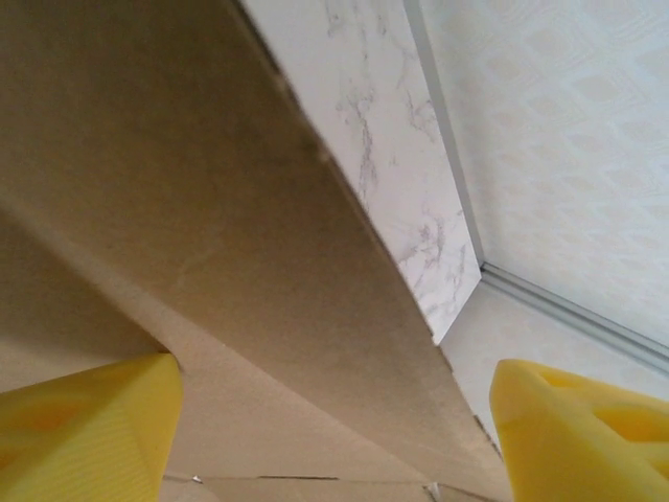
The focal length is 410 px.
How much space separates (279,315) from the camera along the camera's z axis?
0.08m

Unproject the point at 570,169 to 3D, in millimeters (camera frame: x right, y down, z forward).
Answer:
(224, -75, 384)

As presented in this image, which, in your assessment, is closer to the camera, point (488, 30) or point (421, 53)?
point (488, 30)

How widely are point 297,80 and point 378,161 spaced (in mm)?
119

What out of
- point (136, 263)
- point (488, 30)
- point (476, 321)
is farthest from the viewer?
point (476, 321)

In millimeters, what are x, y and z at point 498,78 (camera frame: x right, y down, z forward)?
(138, -142, 340)

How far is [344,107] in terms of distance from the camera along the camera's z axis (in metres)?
0.29

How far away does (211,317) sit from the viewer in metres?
0.08

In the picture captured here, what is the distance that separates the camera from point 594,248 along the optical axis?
1.583 ft

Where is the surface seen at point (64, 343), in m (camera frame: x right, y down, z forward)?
(-0.063, 0.022, 0.095)

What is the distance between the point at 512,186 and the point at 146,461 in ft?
1.58

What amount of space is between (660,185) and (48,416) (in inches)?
16.31

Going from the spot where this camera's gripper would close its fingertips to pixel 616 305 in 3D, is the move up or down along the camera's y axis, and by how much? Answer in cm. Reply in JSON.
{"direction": "down", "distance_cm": 5.2}

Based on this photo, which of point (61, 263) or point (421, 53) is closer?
point (61, 263)

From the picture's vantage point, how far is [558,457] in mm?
68

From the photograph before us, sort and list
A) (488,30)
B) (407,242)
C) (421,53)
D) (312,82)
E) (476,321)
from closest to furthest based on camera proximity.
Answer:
(312,82), (488,30), (421,53), (407,242), (476,321)

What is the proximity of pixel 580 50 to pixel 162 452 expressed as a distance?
323mm

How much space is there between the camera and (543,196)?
0.45 metres

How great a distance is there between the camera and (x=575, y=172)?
38.1cm

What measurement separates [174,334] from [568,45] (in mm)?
308

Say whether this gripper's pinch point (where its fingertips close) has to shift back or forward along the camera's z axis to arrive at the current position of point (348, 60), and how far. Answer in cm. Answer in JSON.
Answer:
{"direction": "forward", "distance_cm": 17.4}

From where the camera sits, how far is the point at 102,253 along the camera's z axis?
2.71 inches

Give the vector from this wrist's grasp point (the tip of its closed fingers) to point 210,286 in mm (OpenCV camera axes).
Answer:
(-22, -23, -23)

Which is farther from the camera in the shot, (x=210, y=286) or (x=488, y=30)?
(x=488, y=30)

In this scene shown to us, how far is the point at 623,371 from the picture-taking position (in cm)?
64.1

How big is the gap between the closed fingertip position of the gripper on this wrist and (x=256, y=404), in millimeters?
31

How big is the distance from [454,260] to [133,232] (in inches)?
22.12
